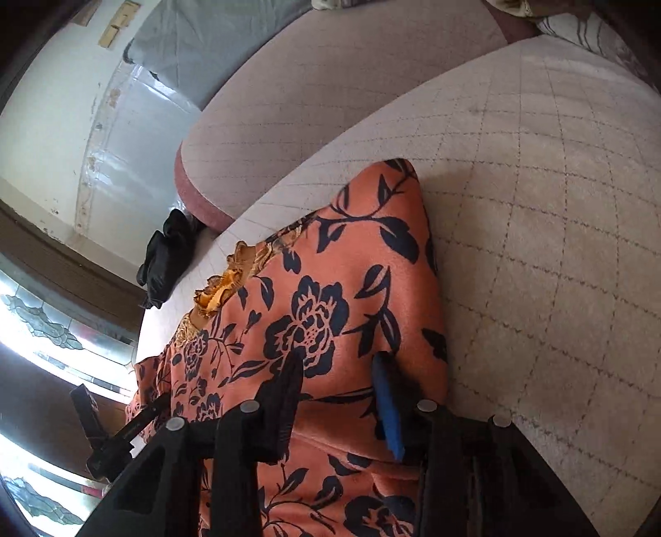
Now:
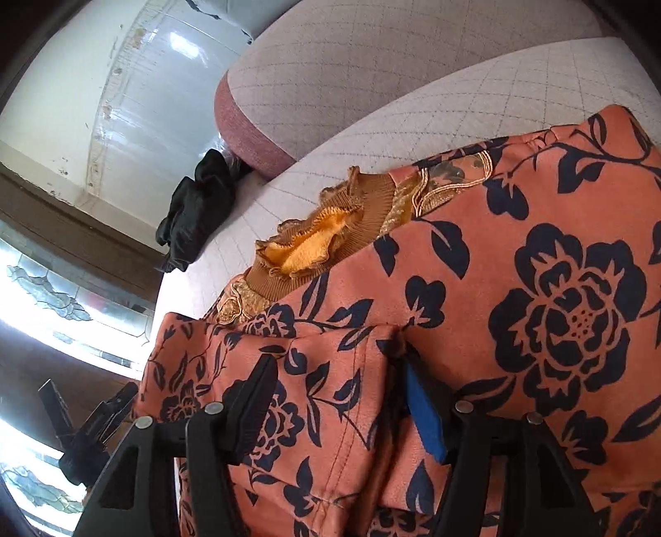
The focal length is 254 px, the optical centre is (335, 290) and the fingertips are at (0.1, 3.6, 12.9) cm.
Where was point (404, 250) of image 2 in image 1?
[249, 295]
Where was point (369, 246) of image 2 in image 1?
[236, 294]
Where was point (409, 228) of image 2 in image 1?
[252, 282]
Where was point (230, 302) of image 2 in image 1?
[181, 332]
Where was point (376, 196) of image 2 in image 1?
[248, 262]
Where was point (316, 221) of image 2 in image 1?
[222, 278]
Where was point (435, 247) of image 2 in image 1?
[262, 292]
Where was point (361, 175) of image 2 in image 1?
[243, 248]
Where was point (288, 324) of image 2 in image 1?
[205, 341]
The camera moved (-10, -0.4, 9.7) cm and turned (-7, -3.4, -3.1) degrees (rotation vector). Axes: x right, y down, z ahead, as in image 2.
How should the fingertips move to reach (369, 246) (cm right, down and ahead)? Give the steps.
In image 1: (236, 294)
Lens distortion: too large to triangulate
Depth by eye ~ 13.9 cm
Right of the camera = (x - centre x) * depth / focal length = (369 - 335) * 13.9 / 254 = 1.9 cm
Down from the camera = (y - centre y) * depth / focal length = (246 - 290) * 13.9 / 254 = -2.4 cm
From the fingertips = (right, down, depth) - fingertips = (1.9, -2.4, 13.9) - (0.1, 3.6, 12.9) = (1.8, -6.0, 1.0) cm
Would closing now pinch that exact spot? no
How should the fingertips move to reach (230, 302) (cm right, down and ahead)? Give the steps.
In image 1: (181, 332)
Lens distortion: too large to triangulate
Depth by eye ~ 23.2 cm
Right of the camera ~ -10.2 cm
Down from the camera ~ 1.1 cm
From the fingertips = (right, down, depth) - fingertips = (-10.2, 1.1, 23.2) - (0.1, 3.6, 12.9) = (-10.3, -2.5, 10.3) cm
Would closing now pinch that exact spot? no
